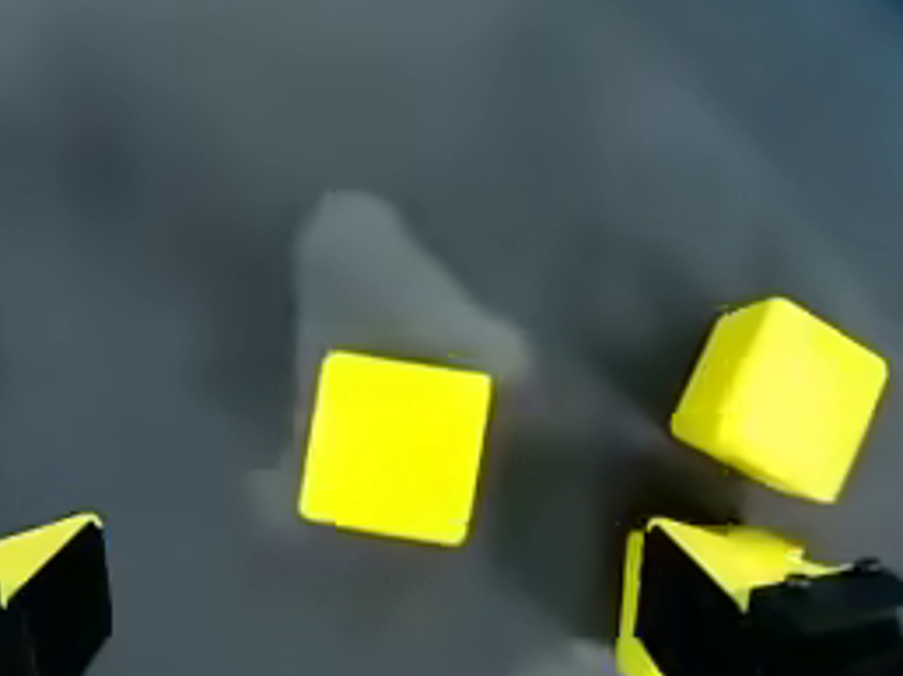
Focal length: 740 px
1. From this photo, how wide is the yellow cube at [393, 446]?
about 31 mm
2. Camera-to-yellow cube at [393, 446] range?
about 127 mm
